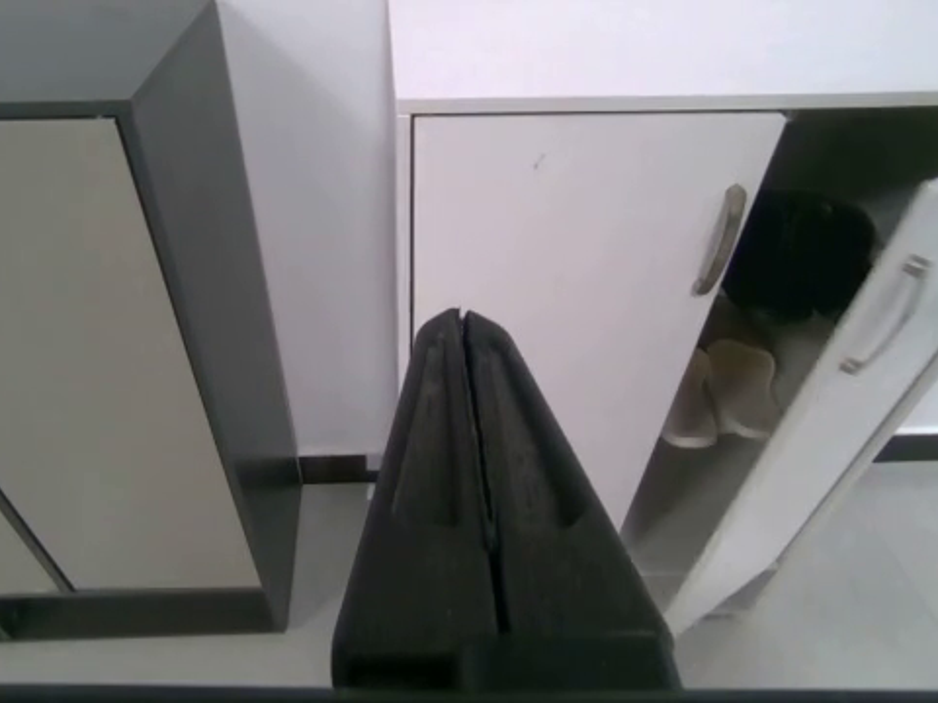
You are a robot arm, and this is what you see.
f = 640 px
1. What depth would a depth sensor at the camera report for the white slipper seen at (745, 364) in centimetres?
The range from the camera to the white slipper seen at (745, 364) is 80 centimeters.
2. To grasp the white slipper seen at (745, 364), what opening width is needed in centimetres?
Measured across, the white slipper seen at (745, 364) comes to 7 centimeters.
